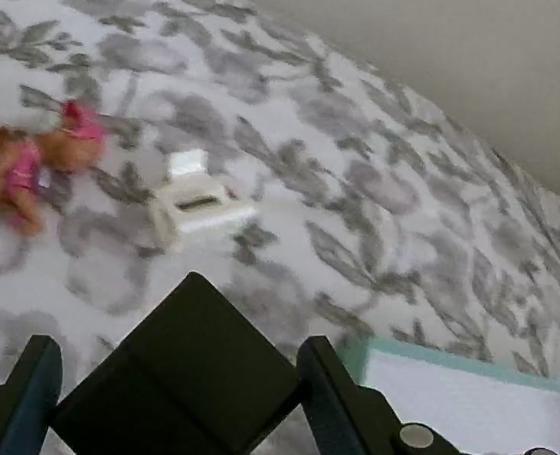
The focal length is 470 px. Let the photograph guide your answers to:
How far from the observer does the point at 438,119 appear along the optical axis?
46.6cm

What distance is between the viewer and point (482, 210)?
42.2 cm

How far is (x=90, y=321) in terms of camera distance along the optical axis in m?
0.22

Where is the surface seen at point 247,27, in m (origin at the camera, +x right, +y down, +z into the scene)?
(-0.024, -0.181, 0.400)

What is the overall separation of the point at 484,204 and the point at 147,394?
0.41 metres

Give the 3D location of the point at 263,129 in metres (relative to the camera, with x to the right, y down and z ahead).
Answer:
(-0.011, -0.072, 0.340)

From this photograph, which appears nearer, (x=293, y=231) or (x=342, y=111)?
(x=293, y=231)

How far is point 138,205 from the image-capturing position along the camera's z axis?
264 mm

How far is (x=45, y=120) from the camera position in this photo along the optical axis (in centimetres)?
26.1

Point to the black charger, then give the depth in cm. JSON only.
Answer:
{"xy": [178, 404], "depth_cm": 9.6}

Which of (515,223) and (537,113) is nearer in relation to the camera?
(515,223)

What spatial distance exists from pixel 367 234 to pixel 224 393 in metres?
0.24

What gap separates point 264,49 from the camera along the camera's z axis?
392 millimetres

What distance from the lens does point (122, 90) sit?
0.30 metres

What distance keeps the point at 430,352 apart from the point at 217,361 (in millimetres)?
205

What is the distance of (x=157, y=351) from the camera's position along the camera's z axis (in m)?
0.10

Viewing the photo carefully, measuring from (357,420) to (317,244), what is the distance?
0.23m
